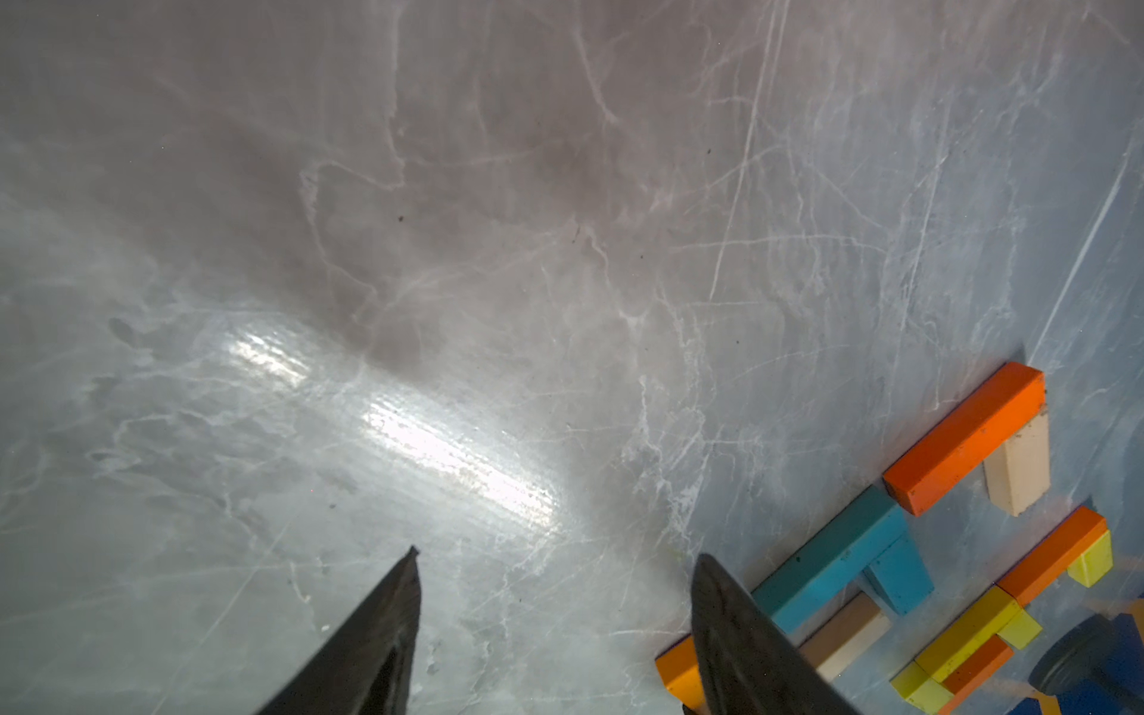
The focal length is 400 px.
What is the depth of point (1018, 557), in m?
0.332
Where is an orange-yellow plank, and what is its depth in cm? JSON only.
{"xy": [995, 653], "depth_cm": 37.6}
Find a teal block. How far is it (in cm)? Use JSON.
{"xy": [867, 527], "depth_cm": 21.2}
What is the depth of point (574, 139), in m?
0.112
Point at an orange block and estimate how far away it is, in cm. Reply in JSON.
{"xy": [1007, 400], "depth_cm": 20.6}
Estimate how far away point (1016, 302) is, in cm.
20.0
